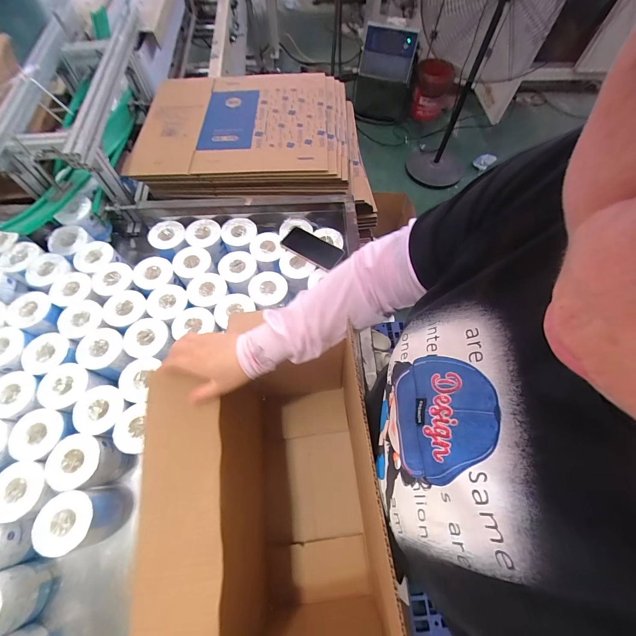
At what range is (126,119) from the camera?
1069mm

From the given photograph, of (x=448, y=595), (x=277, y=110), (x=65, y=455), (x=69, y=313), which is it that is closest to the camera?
(x=448, y=595)

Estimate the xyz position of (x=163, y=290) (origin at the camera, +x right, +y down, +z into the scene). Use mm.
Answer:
(-394, -70, 770)

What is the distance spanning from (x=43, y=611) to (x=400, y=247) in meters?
0.914

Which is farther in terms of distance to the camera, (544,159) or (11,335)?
(11,335)

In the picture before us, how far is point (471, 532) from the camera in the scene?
17.7 cm

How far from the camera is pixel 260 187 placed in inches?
36.60

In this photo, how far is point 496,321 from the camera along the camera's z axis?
0.738ft

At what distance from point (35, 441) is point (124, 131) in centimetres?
103.3

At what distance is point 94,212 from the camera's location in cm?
85.5

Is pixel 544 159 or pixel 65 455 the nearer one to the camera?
pixel 544 159

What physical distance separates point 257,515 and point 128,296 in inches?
23.69

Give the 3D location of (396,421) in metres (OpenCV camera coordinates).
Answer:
(0.068, 0.090, 0.263)

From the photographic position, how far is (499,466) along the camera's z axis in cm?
17.7

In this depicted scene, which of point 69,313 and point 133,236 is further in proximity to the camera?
point 133,236

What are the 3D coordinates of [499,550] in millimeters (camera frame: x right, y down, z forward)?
(96, 123, 160)

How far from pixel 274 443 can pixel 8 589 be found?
0.503 m

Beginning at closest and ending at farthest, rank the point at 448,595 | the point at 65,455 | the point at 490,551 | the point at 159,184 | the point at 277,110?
the point at 490,551
the point at 448,595
the point at 65,455
the point at 159,184
the point at 277,110

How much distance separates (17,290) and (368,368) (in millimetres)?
949

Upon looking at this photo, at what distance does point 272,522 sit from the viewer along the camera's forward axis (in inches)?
25.78

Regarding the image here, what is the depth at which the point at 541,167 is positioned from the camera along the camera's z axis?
0.696 feet

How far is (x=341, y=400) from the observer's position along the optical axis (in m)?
0.740

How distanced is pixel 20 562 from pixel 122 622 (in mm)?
232
